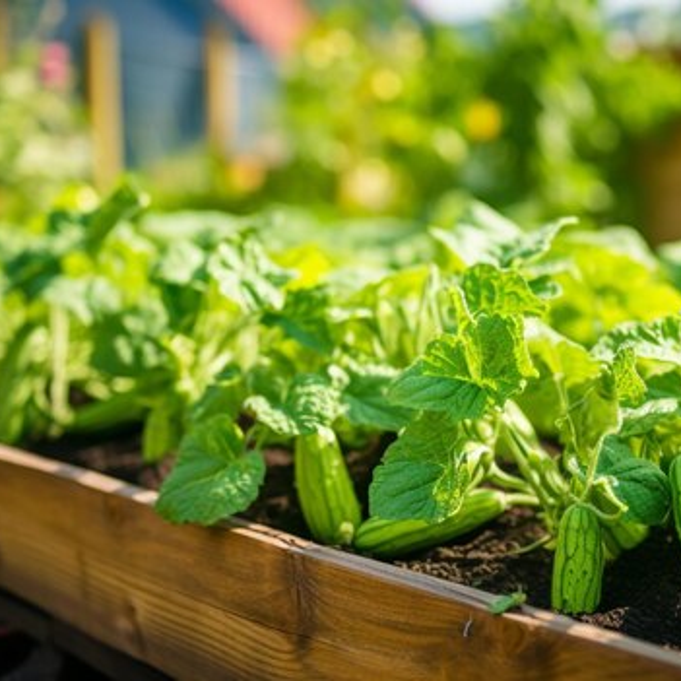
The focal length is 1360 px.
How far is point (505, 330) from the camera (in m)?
0.813
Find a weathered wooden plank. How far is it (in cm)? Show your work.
Location: (103, 99)
Edge pixels: (99, 12), (107, 189)
Size in the image = √((107 − 99)² + (189 − 12)²) = 177 px
True size ≈ 44.9 cm
Depth = focal length × true size / size in the image = 1360 × 44.9 / 177 = 345.0 cm
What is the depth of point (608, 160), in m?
3.160
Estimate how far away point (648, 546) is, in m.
0.912
